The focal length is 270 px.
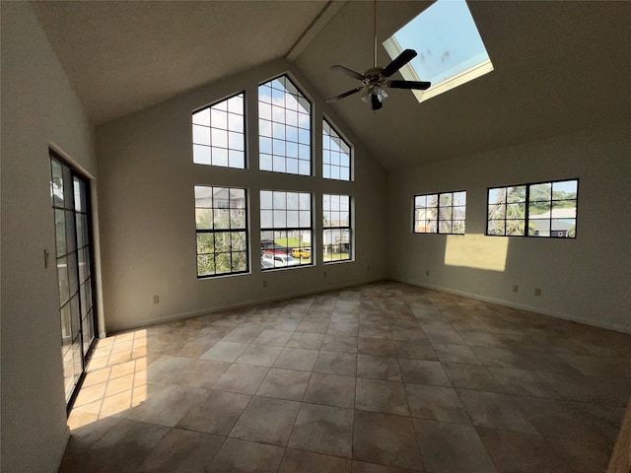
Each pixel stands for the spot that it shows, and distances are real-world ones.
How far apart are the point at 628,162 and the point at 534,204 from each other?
1.13m

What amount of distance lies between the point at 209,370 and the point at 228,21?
3702mm

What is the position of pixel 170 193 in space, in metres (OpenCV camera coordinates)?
(-2.20, -0.65, 4.00)

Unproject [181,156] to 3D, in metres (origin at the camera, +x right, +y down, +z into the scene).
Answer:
(-2.06, -1.24, 4.08)

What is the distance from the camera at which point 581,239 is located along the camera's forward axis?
3916 millimetres

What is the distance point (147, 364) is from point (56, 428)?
1.20 metres

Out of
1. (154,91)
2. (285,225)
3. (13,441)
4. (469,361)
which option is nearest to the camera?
(13,441)

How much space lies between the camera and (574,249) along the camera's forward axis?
3982 millimetres

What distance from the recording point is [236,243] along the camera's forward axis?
471 centimetres

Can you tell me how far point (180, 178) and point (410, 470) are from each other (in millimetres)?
4302

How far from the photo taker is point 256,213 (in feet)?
15.8

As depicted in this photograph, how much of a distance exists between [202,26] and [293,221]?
334cm

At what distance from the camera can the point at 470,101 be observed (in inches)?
159

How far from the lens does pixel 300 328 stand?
3.79m

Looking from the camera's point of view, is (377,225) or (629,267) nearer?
(629,267)

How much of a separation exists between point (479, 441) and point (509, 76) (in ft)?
13.5

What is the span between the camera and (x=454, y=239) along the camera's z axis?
217 inches

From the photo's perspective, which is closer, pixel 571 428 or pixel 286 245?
pixel 571 428

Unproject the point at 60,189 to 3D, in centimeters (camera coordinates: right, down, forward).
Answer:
(-229, -42, 238)

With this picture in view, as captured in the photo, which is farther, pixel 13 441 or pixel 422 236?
pixel 422 236

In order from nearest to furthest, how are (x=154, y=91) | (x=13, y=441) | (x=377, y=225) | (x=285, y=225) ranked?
(x=13, y=441) < (x=154, y=91) < (x=285, y=225) < (x=377, y=225)

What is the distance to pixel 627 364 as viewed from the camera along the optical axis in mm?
2816

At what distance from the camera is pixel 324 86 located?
5250mm
